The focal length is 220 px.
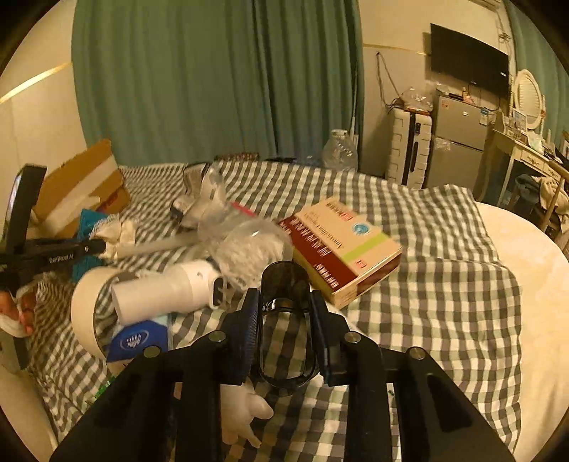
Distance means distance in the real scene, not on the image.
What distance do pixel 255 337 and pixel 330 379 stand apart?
0.112 ft

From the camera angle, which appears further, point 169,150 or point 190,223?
point 169,150

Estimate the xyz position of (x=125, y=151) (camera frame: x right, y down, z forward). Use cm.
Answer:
(-78.1, -42.3, 79.7)

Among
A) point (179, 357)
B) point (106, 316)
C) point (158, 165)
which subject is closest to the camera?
point (179, 357)

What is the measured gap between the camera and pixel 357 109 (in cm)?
148.6

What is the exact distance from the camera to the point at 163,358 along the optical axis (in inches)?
2.46

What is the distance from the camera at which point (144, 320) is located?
12.9 cm

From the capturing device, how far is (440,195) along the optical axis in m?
0.26

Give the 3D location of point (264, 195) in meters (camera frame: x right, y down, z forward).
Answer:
(-0.029, -0.062, 0.310)

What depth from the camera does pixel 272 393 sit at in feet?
0.40

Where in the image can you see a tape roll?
(85, 302)

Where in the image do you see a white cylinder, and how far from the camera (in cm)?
(167, 291), 14.2 cm

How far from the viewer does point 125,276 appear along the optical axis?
0.443 ft

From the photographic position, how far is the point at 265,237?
0.18 m

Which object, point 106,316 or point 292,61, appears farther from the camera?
point 292,61

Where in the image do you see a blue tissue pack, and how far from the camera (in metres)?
(138,341), 0.113 metres

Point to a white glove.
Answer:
(242,412)

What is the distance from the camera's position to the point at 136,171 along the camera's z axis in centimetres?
47.5

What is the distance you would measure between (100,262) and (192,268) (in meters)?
0.19

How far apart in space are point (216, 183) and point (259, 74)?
1929 millimetres

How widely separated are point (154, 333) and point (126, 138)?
1.09 meters
